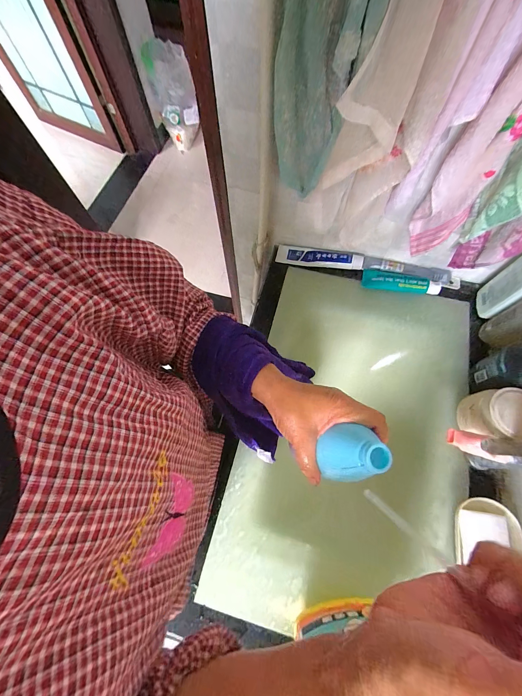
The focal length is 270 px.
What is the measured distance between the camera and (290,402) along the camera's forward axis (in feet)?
0.956

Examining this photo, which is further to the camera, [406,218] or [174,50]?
[174,50]

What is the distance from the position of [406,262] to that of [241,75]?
0.504 meters

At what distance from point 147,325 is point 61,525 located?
138 millimetres

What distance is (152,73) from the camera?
5.790 ft

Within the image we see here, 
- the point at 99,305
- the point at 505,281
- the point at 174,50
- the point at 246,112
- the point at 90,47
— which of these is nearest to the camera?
the point at 99,305

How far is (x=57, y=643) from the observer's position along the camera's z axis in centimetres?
14.3

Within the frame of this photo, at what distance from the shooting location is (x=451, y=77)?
304mm

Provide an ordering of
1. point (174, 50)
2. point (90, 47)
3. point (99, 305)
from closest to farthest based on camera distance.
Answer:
point (99, 305), point (90, 47), point (174, 50)

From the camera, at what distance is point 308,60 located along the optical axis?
1.115 ft

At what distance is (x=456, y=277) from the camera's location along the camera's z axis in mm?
658

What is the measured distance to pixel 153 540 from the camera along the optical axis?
0.212 meters

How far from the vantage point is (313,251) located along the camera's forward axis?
0.698 meters

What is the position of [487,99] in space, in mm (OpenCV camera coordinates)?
(273, -299, 329)

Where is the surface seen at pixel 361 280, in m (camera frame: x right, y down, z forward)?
(0.250, -0.167, 0.682)

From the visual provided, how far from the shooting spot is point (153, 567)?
0.706ft

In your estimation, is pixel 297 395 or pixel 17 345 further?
pixel 297 395

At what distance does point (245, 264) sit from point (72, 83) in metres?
2.122

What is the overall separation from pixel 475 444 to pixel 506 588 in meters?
0.363

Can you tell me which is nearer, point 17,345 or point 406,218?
point 17,345

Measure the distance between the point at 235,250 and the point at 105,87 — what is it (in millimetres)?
1875

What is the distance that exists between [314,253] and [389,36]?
0.408 meters

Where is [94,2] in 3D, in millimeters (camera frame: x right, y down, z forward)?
(-874, -1810, 1434)
